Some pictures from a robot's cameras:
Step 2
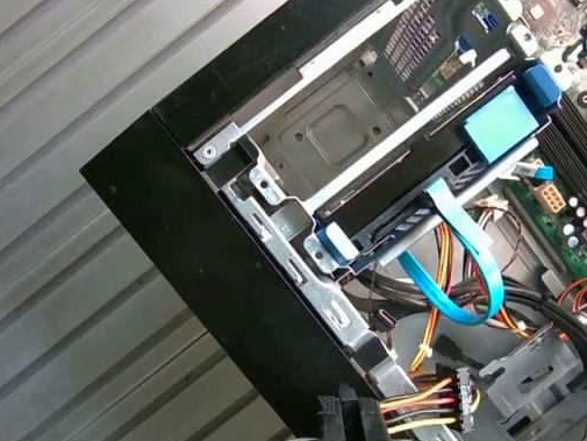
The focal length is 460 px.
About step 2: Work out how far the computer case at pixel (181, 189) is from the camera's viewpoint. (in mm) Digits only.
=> 172
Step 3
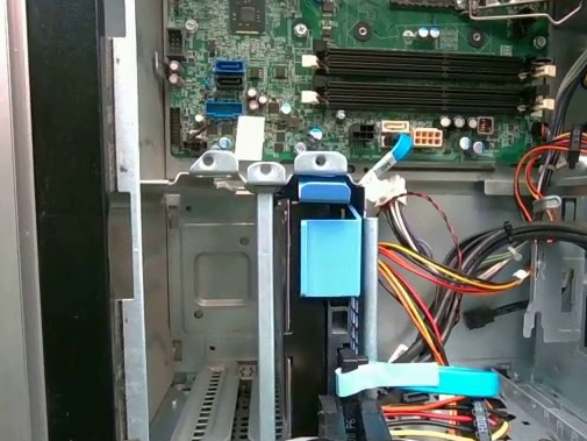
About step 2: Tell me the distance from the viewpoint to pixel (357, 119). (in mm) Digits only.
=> 339
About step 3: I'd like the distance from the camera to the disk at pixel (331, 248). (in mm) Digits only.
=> 153
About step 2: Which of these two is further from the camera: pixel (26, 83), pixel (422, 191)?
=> pixel (26, 83)
